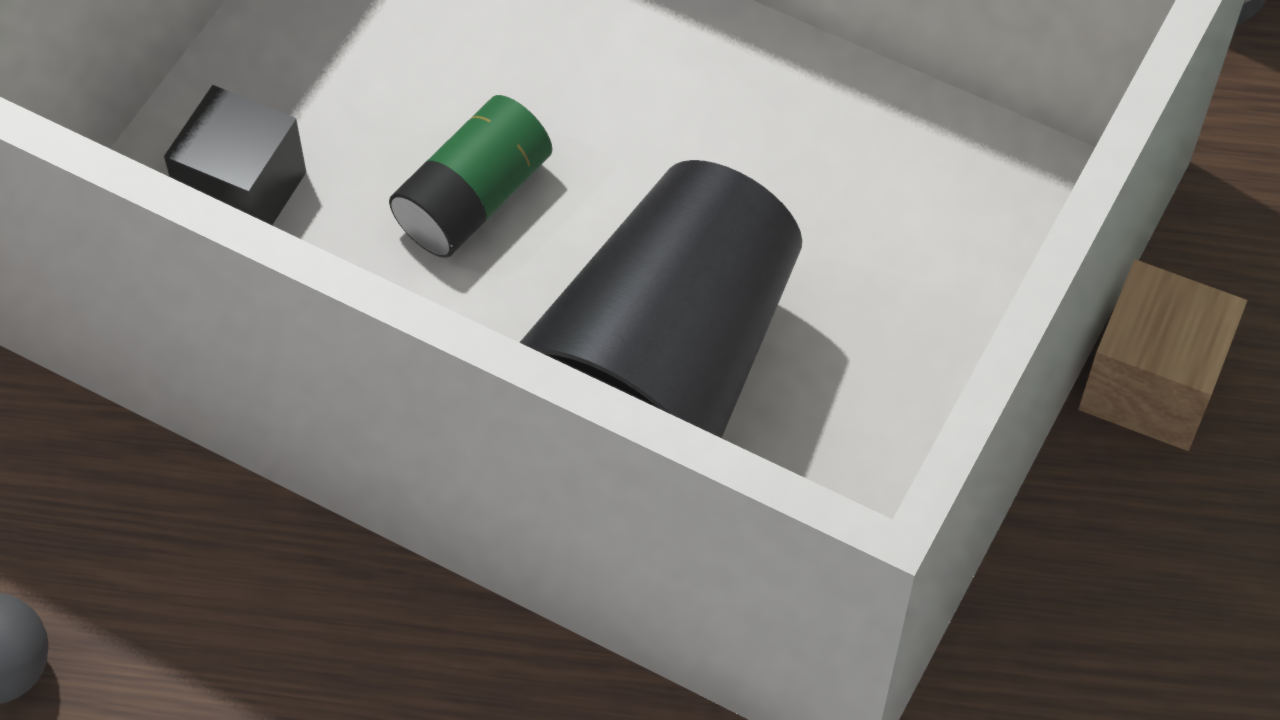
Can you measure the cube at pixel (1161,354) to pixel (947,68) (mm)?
Close to 169mm.
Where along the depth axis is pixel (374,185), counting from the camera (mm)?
Maybe 1040mm.
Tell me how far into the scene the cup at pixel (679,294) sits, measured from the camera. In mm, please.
Around 924mm.
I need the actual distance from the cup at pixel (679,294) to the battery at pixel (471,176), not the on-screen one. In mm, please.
Best guess: 123mm.
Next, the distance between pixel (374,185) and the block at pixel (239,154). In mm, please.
Looks like 62mm.
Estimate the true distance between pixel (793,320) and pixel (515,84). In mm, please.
My estimate is 158mm.
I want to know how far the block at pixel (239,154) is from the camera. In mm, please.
I'd estimate 1002mm.
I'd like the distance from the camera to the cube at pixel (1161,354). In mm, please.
955mm or so.
